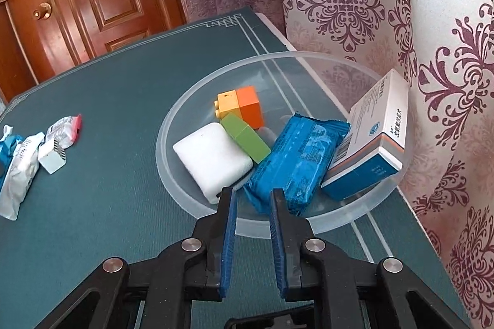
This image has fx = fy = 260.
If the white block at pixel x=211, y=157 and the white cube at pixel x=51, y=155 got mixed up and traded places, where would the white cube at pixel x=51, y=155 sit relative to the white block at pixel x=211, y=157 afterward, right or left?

right

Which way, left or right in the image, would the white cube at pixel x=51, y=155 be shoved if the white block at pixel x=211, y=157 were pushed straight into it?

left

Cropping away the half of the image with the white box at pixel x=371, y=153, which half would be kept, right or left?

left

